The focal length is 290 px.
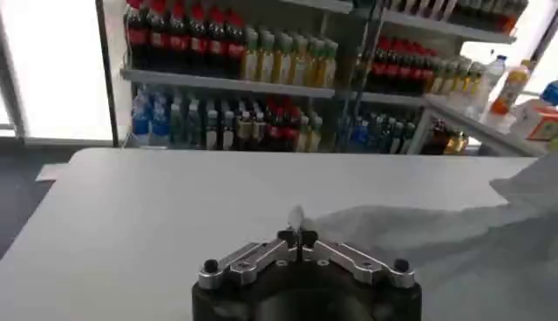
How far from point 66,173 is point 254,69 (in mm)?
927

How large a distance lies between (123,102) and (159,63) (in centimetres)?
26.7

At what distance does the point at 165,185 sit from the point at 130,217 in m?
0.074

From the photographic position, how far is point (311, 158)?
0.553 m

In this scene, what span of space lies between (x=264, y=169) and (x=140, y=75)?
0.846 meters

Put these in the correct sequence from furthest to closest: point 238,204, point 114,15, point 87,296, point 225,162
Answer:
point 114,15 → point 225,162 → point 238,204 → point 87,296

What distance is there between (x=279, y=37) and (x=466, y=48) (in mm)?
1367

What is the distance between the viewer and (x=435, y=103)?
4.081 ft

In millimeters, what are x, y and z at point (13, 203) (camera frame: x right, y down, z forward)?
(-1261, 186, 1353)

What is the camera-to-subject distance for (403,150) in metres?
1.611

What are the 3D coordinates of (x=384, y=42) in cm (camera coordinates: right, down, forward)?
(50.1, -58.6, 137.5)

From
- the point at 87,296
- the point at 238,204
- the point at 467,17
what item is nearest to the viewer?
the point at 87,296

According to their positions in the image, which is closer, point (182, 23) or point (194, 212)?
point (194, 212)

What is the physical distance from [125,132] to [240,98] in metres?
0.545

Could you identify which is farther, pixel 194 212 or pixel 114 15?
pixel 114 15

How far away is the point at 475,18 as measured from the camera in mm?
1433

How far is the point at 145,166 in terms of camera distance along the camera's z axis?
441 millimetres

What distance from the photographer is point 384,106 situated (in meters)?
1.655

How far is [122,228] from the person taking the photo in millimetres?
327

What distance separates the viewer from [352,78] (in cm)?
122.8

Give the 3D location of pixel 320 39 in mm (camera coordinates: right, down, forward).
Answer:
(183, -560, 1291)

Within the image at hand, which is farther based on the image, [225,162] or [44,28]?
[44,28]

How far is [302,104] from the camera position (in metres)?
1.518
